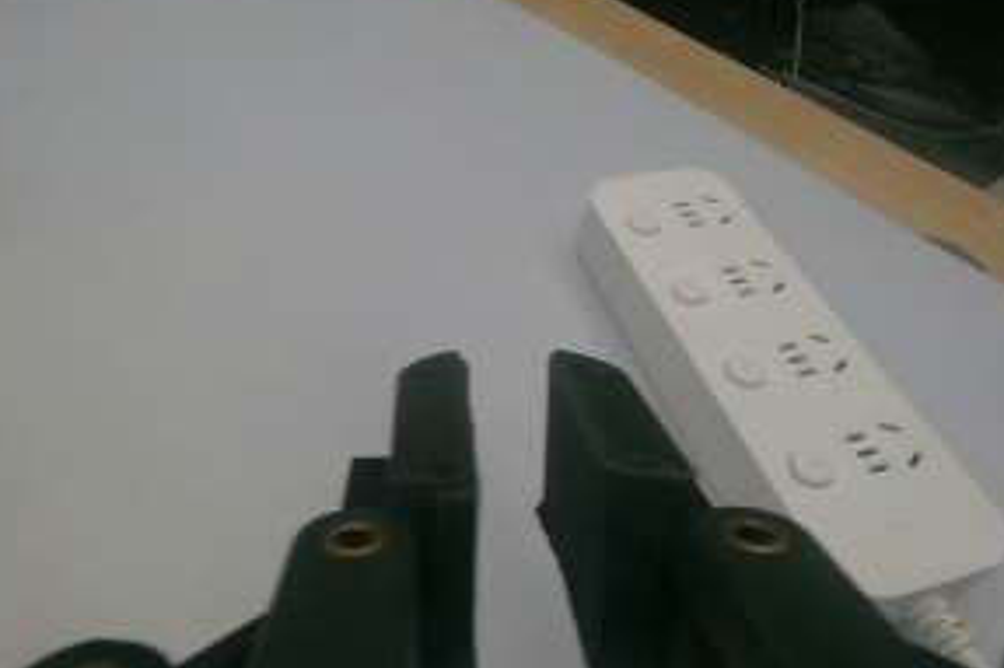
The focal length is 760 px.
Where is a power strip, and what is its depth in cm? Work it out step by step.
Position in the image: (806, 442)
Opposite edges: (595, 190), (947, 616)
Apparent size = √((947 − 595)² + (616 − 190)²) = 553 px
Actual size ≈ 20.1 cm
Distance = focal length × actual size ÷ apparent size = 760 × 20.1 ÷ 553 = 27.6 cm
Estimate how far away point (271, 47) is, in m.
0.459
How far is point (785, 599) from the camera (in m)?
0.061
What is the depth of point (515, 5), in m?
0.519
